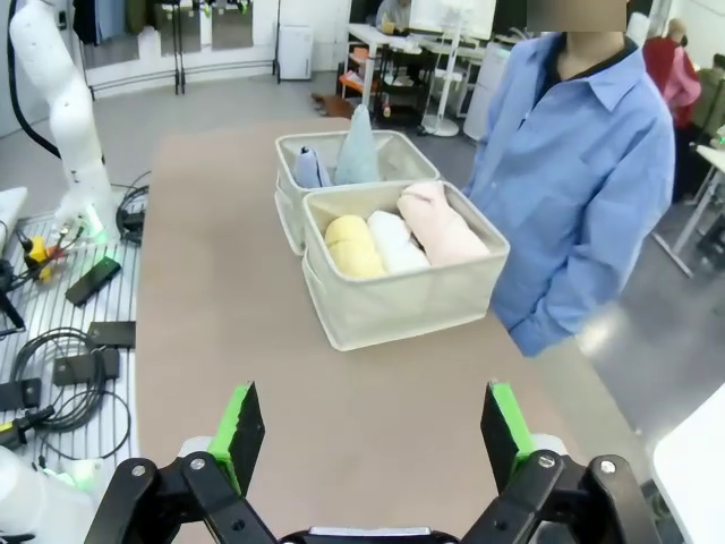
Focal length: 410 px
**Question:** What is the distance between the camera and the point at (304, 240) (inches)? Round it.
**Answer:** 29 inches

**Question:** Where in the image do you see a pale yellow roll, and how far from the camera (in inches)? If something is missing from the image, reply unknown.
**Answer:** (354, 245), 26 inches

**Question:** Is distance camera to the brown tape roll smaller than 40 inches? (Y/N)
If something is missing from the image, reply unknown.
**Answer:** unknown

